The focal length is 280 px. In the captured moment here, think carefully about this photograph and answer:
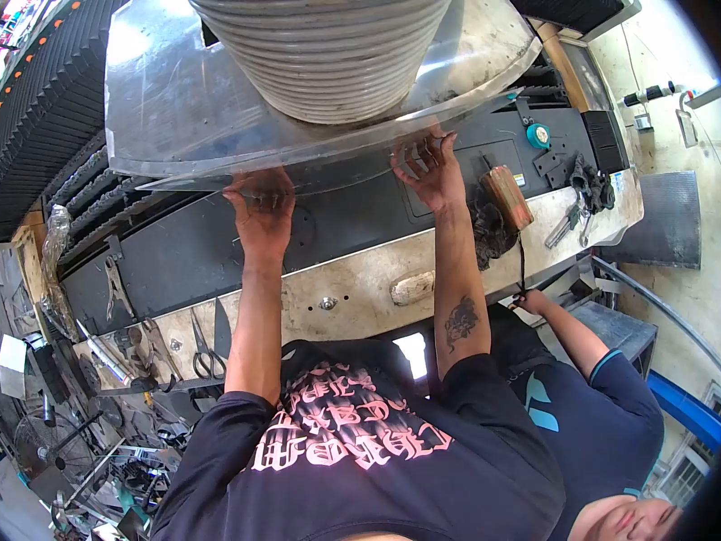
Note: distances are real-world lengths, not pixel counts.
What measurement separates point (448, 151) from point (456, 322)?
0.872ft

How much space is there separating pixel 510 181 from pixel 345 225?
44.2cm

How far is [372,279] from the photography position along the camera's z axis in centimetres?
65.5

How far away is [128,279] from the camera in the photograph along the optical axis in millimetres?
620

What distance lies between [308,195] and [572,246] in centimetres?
83.2

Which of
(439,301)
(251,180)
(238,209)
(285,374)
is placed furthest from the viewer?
(285,374)

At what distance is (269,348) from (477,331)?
30.9cm

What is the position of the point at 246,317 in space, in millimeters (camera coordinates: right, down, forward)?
(-163, 69, 373)

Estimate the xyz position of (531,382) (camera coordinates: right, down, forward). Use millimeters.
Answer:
(348, 223, 446)

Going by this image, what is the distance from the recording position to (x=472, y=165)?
66.0 cm

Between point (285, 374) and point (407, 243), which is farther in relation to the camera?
point (407, 243)

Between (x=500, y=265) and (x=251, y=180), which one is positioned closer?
(x=251, y=180)

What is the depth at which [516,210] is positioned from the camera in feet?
1.976

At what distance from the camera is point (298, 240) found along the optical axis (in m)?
0.641

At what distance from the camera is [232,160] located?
0.209 meters

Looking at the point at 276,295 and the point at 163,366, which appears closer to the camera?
the point at 276,295

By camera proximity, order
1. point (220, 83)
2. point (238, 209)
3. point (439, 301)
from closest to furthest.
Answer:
point (220, 83) → point (238, 209) → point (439, 301)

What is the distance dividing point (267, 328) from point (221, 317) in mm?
343

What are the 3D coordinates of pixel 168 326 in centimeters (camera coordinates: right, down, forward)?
(-54.7, 16.7, 65.0)

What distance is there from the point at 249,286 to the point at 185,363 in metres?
0.507

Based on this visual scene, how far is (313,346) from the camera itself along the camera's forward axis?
59.6 centimetres

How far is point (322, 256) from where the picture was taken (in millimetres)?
659

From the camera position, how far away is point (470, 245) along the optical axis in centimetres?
40.6
